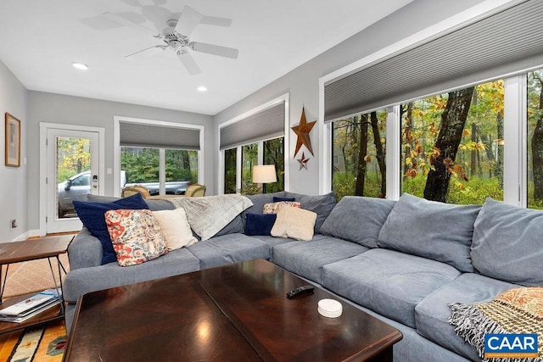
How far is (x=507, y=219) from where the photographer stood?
1.60 m

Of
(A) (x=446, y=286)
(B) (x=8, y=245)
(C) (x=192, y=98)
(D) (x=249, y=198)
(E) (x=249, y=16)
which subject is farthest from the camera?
(C) (x=192, y=98)

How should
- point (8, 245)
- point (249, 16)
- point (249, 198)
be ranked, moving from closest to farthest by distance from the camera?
1. point (8, 245)
2. point (249, 16)
3. point (249, 198)

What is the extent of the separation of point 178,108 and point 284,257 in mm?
4913

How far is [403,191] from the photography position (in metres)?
2.70

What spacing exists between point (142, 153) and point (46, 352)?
4802 millimetres

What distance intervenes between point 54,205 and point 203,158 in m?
2.97

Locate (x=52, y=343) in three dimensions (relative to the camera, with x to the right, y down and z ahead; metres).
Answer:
(-1.38, 1.02, 1.70)

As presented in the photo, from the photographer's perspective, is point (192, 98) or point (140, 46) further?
point (192, 98)

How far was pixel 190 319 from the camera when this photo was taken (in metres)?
1.07

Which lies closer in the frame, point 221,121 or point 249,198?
point 249,198

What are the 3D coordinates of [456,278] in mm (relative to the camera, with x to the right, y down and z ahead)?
(1085, 573, 1593)

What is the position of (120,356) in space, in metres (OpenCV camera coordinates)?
(-0.48, 0.55, 0.85)

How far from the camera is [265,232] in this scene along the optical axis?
282cm

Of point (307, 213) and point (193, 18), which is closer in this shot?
point (193, 18)

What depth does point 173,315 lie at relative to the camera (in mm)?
1093

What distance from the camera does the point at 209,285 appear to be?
1.40 meters

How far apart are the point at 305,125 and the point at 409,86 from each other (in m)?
1.44

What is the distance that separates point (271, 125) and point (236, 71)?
3.21ft

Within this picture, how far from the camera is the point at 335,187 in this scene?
3.43 metres

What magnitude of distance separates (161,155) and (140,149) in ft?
1.46

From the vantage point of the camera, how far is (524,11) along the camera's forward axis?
1.79 metres

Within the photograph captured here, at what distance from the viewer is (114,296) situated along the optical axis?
4.22 feet
